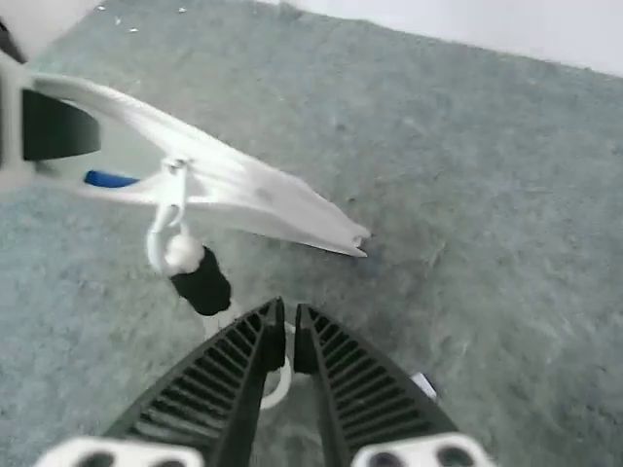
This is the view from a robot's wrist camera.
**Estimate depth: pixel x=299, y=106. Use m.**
0.424 meters

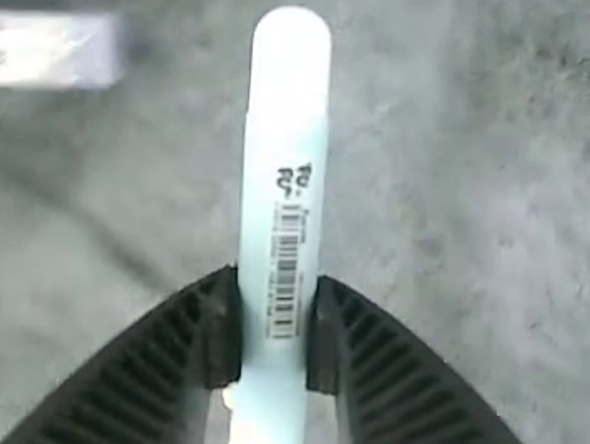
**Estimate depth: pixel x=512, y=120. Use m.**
0.181 meters

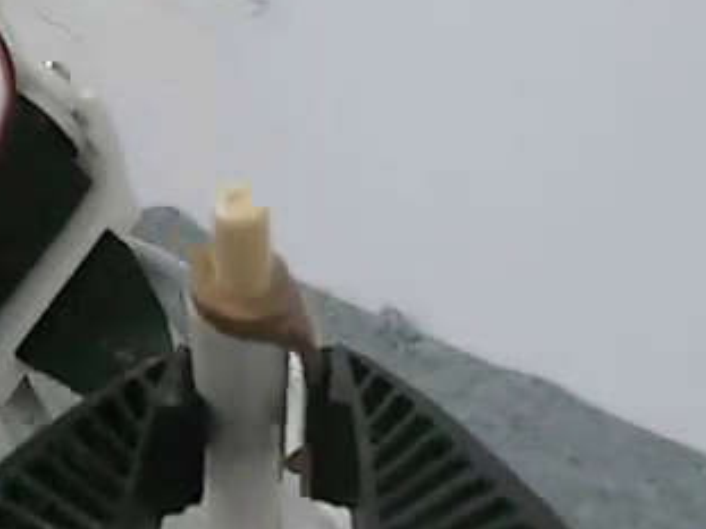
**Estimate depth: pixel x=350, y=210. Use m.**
0.684 meters

